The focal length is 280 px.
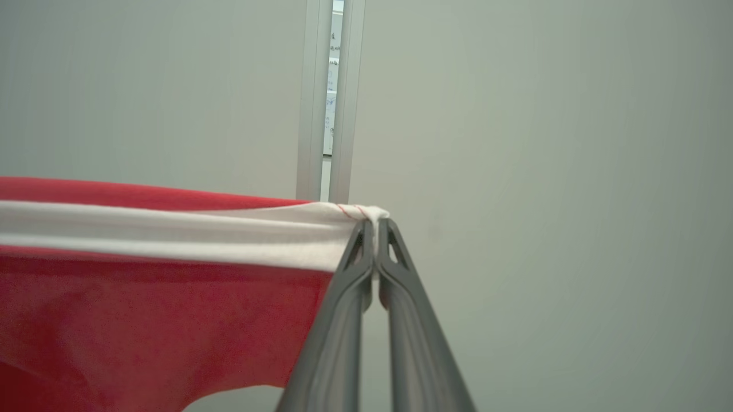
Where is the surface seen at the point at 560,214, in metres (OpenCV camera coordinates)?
(0.327, 0.016, 0.472)

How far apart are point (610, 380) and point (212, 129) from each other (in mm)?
822

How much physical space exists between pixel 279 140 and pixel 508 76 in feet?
1.260

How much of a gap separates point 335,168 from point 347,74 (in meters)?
0.149

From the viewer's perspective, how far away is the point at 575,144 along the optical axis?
0.464 meters

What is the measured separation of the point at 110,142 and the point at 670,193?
94.6 cm

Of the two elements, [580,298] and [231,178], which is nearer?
[231,178]

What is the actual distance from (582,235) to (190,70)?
69.8 centimetres

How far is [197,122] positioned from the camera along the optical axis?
0.443 meters

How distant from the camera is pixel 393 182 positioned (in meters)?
0.459

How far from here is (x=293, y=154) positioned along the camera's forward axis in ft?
1.471

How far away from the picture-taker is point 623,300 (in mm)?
485

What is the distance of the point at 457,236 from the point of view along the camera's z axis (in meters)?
0.469

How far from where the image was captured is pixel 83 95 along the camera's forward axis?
439mm

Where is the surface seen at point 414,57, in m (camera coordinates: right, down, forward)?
(0.077, -0.236, 0.450)

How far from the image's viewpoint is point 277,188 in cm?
45.1

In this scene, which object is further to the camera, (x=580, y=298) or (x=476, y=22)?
(x=580, y=298)

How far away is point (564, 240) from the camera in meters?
0.475

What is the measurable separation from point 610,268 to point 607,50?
0.370 metres

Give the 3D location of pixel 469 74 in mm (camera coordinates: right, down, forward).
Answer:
(166, -210, 454)
